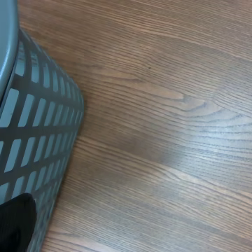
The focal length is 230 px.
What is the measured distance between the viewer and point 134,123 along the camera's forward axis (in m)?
0.39

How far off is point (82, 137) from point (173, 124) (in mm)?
158

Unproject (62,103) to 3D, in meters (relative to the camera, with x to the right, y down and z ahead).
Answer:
(-0.071, -0.025, 0.265)

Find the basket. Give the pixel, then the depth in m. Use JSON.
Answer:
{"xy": [11, 118], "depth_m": 0.175}

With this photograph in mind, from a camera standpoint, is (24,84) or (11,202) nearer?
(11,202)

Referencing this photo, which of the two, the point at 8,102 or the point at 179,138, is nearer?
the point at 8,102

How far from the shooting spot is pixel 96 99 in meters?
0.40

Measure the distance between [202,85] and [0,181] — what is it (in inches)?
12.31

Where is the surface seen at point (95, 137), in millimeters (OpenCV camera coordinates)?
(-51, 20, 398)

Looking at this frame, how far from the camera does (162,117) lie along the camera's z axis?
0.38m

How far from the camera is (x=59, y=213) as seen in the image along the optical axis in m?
0.41

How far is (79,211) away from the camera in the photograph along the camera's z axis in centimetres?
39.9

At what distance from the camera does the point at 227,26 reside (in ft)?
1.21

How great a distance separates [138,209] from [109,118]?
0.16 m

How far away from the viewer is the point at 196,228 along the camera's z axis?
367mm

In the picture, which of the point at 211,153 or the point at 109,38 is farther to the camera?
the point at 109,38

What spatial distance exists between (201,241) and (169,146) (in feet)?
0.55

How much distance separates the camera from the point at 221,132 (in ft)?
1.20
